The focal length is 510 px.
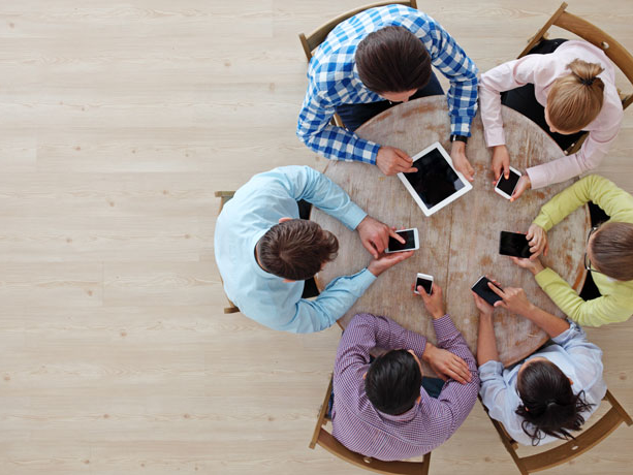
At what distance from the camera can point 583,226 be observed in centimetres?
190

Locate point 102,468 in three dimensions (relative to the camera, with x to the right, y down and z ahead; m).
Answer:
(-1.14, 1.23, 2.75)

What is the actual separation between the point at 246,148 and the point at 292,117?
30 cm

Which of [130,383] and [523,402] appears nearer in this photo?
[523,402]

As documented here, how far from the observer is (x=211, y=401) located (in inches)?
107

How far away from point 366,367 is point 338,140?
0.85m

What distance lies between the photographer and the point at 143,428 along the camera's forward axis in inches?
108

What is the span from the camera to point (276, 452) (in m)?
2.70

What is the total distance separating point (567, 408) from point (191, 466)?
193cm

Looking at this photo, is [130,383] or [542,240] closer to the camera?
[542,240]

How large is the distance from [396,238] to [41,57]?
86.8 inches

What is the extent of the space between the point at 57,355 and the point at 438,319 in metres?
2.07

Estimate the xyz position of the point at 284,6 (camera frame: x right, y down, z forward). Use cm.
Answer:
(-17, -123, 271)

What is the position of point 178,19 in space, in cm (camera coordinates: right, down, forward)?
(-73, -116, 273)

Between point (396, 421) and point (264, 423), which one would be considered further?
point (264, 423)

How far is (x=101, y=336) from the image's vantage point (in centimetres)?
276

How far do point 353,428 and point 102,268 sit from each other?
1651mm

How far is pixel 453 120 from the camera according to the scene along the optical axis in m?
1.91

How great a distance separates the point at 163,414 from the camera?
8.96ft

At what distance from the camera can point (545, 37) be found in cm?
222

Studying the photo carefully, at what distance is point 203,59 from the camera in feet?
8.95
